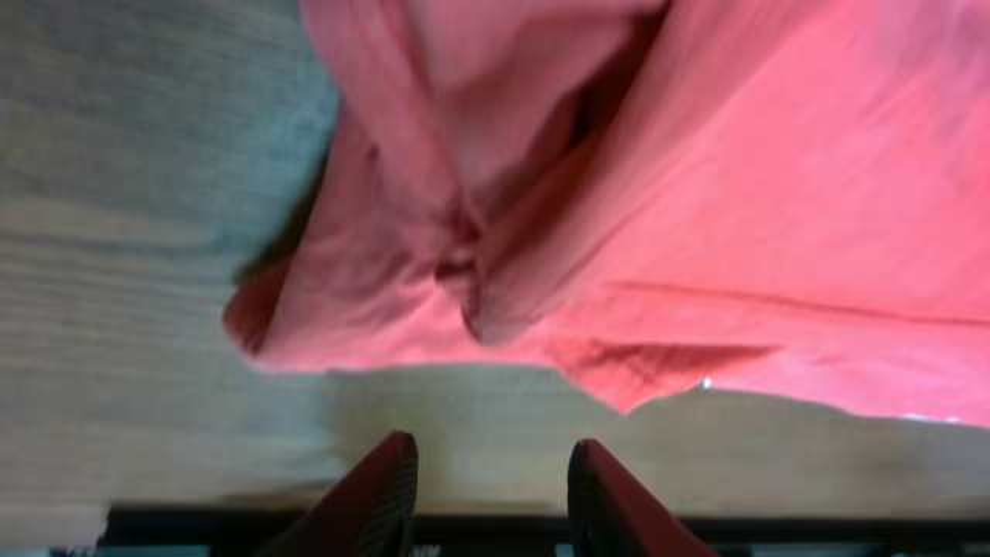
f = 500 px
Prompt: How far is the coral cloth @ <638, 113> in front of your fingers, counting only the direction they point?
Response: 4.9 cm

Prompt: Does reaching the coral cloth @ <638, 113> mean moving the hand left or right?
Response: right

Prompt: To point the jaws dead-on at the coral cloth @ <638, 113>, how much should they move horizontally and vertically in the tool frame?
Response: 3.3 cm right; 5.6 cm up

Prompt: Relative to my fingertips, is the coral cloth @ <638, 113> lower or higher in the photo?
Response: higher

